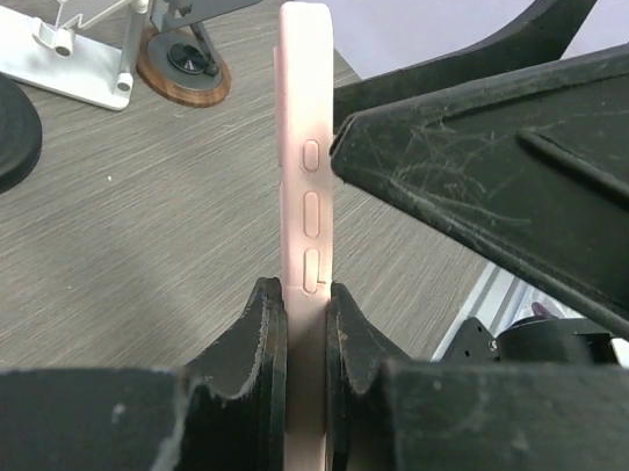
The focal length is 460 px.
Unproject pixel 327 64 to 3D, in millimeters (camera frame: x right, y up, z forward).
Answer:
(3, 38, 102)

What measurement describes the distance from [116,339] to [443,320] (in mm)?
314

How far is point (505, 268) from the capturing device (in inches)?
3.54

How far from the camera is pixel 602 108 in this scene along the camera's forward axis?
83 millimetres

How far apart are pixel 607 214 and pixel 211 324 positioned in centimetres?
28.4

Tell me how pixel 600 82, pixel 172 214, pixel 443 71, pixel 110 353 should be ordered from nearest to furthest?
1. pixel 600 82
2. pixel 443 71
3. pixel 110 353
4. pixel 172 214

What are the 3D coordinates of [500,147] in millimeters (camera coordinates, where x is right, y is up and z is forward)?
(35, 17, 86)

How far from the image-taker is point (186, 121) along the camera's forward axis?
1.330ft

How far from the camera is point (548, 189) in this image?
87 millimetres

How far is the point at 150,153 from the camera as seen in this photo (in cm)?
36.9

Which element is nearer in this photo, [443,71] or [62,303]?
[443,71]

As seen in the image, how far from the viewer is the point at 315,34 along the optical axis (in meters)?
0.10

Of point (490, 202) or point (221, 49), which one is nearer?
point (490, 202)

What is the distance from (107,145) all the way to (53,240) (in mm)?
92

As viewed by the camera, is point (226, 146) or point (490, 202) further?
point (226, 146)

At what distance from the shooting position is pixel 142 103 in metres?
0.39

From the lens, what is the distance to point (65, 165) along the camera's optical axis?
32.6 cm

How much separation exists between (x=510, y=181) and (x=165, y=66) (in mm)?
391

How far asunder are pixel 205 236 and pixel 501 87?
305 millimetres

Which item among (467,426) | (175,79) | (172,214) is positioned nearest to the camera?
(467,426)

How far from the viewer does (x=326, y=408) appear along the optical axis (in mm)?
115

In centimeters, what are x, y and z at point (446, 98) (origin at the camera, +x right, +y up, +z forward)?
(2.4, 2.6, 8.4)

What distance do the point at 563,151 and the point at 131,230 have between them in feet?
1.00
